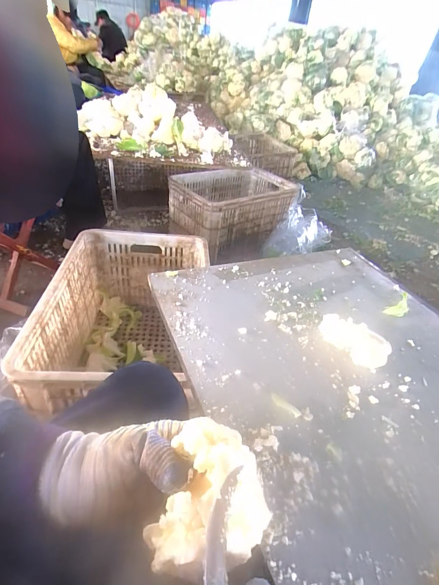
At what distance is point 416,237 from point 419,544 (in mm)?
1857

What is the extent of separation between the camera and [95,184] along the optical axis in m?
1.298

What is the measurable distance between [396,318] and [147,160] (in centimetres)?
107.7

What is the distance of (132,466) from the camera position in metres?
0.219

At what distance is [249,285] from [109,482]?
539 mm

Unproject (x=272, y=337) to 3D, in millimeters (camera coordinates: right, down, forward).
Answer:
(100, 86, 590)

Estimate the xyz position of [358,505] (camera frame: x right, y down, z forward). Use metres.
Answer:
(0.167, 0.255, 0.375)

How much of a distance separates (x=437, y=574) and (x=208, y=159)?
4.328 feet

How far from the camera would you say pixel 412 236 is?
184.9 cm

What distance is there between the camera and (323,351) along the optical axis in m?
0.574

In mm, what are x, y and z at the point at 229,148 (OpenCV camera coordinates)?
(47, -692, 1501)

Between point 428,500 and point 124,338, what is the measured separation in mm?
811

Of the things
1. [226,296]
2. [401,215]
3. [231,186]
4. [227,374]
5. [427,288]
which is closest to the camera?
[227,374]

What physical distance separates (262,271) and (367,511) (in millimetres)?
505

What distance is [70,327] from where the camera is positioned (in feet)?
2.495

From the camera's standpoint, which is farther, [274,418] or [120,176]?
[120,176]

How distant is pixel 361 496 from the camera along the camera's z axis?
38.4 centimetres

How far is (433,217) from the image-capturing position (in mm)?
2188

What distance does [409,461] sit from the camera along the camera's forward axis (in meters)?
0.427

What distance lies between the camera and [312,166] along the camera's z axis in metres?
2.553

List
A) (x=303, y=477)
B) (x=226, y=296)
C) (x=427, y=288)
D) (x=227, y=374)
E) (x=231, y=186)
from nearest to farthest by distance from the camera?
(x=303, y=477), (x=227, y=374), (x=226, y=296), (x=427, y=288), (x=231, y=186)

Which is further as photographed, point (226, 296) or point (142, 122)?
point (142, 122)

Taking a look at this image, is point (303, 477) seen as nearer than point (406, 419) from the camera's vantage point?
Yes
